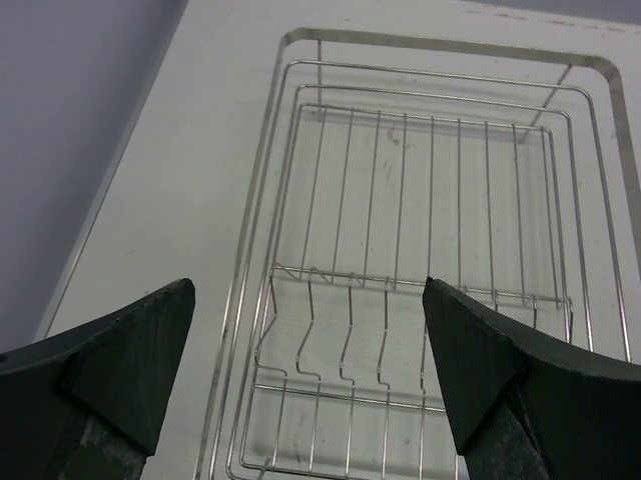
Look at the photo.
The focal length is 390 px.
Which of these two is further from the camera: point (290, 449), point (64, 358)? Point (290, 449).
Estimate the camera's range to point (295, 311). 38.4 cm.
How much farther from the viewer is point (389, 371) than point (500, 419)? 27.9 cm.
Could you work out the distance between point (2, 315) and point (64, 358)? 40.7 cm.
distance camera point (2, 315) 38.1 cm.
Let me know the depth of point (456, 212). 42.1 cm.
